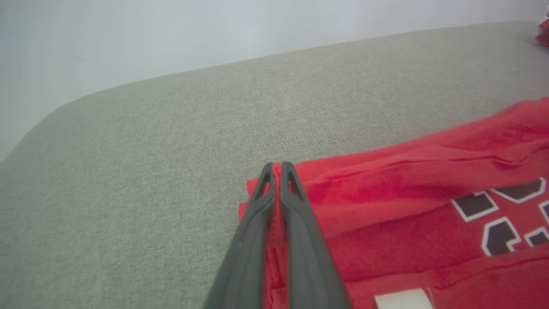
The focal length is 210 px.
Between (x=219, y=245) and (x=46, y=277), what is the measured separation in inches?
4.93

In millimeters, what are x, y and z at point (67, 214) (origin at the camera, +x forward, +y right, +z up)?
(166, -172, -54)

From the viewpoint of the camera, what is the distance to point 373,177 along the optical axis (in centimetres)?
14.8

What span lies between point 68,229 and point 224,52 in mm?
456

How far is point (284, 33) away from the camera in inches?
19.64

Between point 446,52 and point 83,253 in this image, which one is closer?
point 83,253

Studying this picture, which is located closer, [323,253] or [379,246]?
[323,253]

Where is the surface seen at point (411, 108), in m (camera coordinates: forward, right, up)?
(0.205, 0.134, 0.040)

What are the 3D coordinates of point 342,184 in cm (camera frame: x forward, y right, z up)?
(14.6, 4.7, -2.4)

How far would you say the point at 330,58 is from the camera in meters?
0.311

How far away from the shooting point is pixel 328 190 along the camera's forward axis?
0.144m

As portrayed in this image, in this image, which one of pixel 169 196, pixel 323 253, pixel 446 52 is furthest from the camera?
pixel 446 52

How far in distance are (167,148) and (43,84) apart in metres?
0.524

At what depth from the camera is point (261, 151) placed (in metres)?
0.185

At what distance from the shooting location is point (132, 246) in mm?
142

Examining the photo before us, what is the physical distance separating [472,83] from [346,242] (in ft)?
0.791

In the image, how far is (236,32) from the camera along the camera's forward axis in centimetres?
47.6

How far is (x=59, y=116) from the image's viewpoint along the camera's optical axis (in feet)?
0.988

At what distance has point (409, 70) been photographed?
0.257 metres

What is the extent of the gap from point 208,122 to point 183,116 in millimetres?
39

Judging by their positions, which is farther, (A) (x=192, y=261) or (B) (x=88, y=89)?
(B) (x=88, y=89)

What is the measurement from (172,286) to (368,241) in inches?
4.92

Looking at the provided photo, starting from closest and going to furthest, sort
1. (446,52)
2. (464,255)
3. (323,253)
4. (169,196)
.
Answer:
(323,253) → (464,255) → (169,196) → (446,52)
